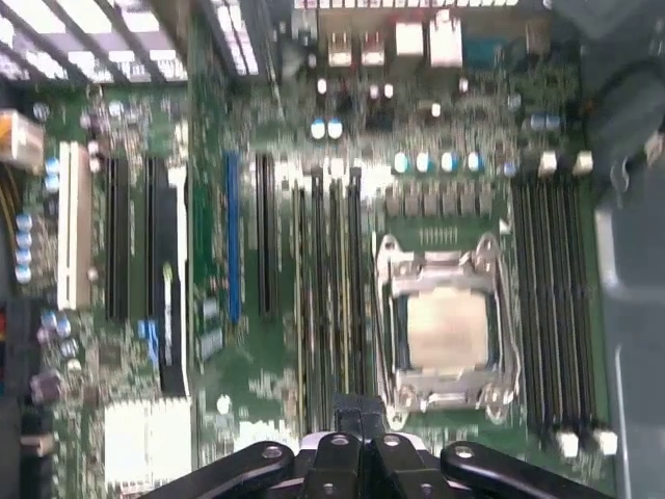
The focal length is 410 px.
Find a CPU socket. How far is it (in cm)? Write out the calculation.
Position in the image: (447, 352)
Edge pixels: (439, 251), (450, 408)
Size in pixels = √((450 − 439)² + (408 − 251)²) = 157 px
Actual size ≈ 8.4 cm
Distance from the camera = focal length × actual size / size in pixels = 410 × 8.4 / 157 = 21.9 cm
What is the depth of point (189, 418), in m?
0.211
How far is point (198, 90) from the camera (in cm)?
17.1
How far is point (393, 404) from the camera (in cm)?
22.0
